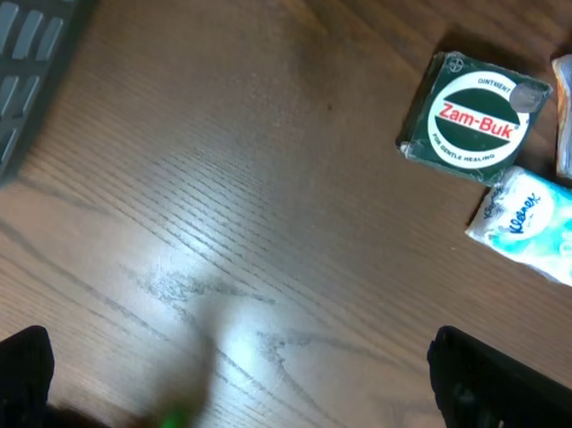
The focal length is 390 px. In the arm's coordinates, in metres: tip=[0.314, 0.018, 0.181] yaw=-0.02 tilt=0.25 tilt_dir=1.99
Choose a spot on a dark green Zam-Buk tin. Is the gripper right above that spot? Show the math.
Dark green Zam-Buk tin: pixel (471, 119)
Going straight down, the gripper lands at: (264, 197)
Error right in the picture ≈ 0.122 m
Error up in the picture ≈ 0.056 m
Picture right, in the arm's axes = (cos(yaw), sin(yaw)) = (cos(-0.02), sin(-0.02)) = (1.000, -0.020)
Picture up, in the arm's axes = (-sin(yaw), cos(yaw)) = (0.020, 1.000)
Move = error right × picture right + error up × picture up = 0.122 × (1.000, -0.020) + 0.056 × (0.020, 1.000) = (0.123, 0.054) m
Goal = tip + move = (0.314, 0.018) + (0.123, 0.054) = (0.437, 0.072) m
Distance to move = √(0.123² + 0.054²) = 0.134 m
Lined up (within 0.02 m)? 0.134 ≥ 0.02, so no
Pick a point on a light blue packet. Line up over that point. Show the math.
Light blue packet: pixel (552, 228)
Going straight down, the gripper lands at: (264, 197)
Error right in the picture ≈ 0.174 m
Error up in the picture ≈ -0.007 m
Picture right, in the arm's axes = (cos(yaw), sin(yaw)) = (cos(-0.02), sin(-0.02)) = (1.000, -0.020)
Picture up, in the arm's axes = (-sin(yaw), cos(yaw)) = (0.020, 1.000)
Move = error right × picture right + error up × picture up = 0.174 × (1.000, -0.020) + (-0.007) × (0.020, 1.000) = (0.174, -0.010) m
Goal = tip + move = (0.314, 0.018) + (0.174, -0.010) = (0.488, 0.008) m
Distance to move = √(0.174² + (-0.010)²) = 0.174 m
Lined up before moving (within 0.02 m)? 0.174 ≥ 0.02, so no
